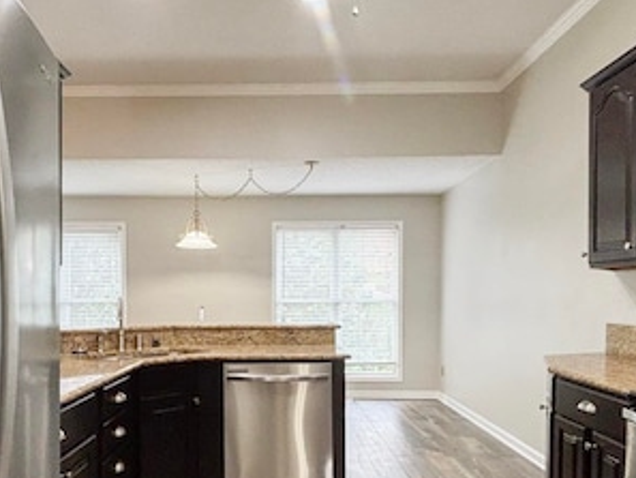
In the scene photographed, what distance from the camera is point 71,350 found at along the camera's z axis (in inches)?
147

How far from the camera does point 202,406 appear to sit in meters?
3.49

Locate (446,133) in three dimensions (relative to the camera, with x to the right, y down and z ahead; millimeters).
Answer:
(1036, -837, 5444)

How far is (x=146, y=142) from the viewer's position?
526cm

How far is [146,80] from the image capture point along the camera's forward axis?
5094 mm

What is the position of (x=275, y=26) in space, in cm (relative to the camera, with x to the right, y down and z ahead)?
(-29, -134, 422)

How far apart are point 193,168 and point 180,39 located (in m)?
1.69

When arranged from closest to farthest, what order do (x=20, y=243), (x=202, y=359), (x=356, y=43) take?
(x=20, y=243) < (x=202, y=359) < (x=356, y=43)

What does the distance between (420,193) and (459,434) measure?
3106 millimetres

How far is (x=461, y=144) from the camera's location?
546cm

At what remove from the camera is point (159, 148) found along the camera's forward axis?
5.28 m

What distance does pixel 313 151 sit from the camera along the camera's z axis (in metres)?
5.34

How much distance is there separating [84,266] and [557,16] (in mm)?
5905

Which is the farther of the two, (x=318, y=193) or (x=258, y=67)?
(x=318, y=193)

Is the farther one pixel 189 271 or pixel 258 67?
pixel 189 271

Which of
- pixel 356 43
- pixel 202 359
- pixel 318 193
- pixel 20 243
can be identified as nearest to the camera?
pixel 20 243

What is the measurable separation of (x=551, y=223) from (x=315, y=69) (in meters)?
2.06

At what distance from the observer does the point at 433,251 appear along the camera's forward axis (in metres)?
7.82

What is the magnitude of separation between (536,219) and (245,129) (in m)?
2.35

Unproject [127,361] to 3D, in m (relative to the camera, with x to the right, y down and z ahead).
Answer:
(-1.07, 0.69, 3.41)

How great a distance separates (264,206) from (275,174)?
1113 mm

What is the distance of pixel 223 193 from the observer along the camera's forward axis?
24.9ft

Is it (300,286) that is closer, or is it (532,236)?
(532,236)
